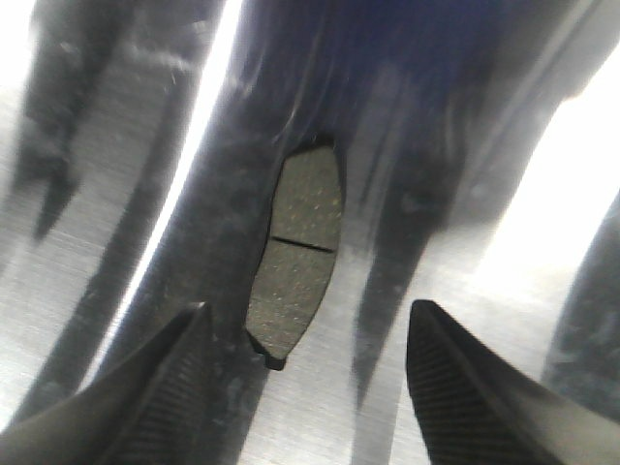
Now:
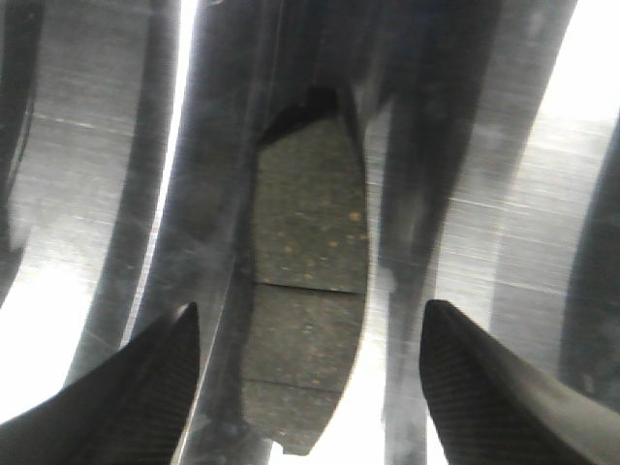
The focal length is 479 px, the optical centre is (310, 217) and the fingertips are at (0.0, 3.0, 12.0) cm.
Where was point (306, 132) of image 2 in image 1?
[314, 152]
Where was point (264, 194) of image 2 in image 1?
[284, 183]
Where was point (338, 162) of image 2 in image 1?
[329, 171]
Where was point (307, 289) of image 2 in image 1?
[299, 243]
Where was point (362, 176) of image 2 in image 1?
[343, 184]
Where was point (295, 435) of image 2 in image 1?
[277, 346]
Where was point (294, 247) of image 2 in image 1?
[296, 216]
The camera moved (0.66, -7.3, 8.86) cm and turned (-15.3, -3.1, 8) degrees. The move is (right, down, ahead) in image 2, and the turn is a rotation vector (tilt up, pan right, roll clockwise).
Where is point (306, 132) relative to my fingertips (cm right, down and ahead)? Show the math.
Same point in image 1: (314, 152)
Lens distortion: small
Without the rotation = (314, 152) rotated by (15.3, 3.1, -8) degrees = (322, 12)
Parallax in y = 12 - 132 = -120 px
Pixels from centre = 12 - 217 = -205 px
Depth = (focal length * move down - pixels from centre * move ahead) / parallax = (479 * (-7.3) - (-205) * 8.86) / (-120) = (-3496.7 - (-1816.3)) / (-120) = -1680.4 / (-120) = 14.0 cm
Right of the camera = (x - centre x) * depth / focal length = (306 - 310) * 14.0 / 479 = -0.1 cm
Down from the camera = (y - centre y) * depth / focal length = (132 - 217) * 14.0 / 479 = -2.5 cm
Offset = (right, down, depth) - fingertips = (-0.1, -2.5, 14.0) - (0.0, 3.0, 12.0) = (-0.1, -5.5, 2.0) cm
If I closed now, would that point be between the fingertips? no
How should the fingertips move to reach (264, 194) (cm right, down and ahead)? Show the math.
Same point in image 1: (284, 183)
Lens distortion: small
Without the rotation = (284, 183) rotated by (15.3, 3.1, -8) degrees = (295, 52)
Parallax in y = 52 - 194 = -142 px
Pixels from centre = 52 - 217 = -165 px
Depth = (focal length * move down - pixels from centre * move ahead) / parallax = (479 * (-7.3) - (-165) * 8.86) / (-142) = (-3496.7 - (-1461.9)) / (-142) = -2034.8 / (-142) = 14.3 cm
Right of the camera = (x - centre x) * depth / focal length = (264 - 310) * 14.3 / 479 = -1.4 cm
Down from the camera = (y - centre y) * depth / focal length = (194 - 217) * 14.3 / 479 = -0.7 cm
Offset = (right, down, depth) - fingertips = (-1.4, -0.7, 14.3) - (0.0, 3.0, 12.0) = (-1.4, -3.7, 2.3) cm
If I closed now, would that point be between the fingertips? no
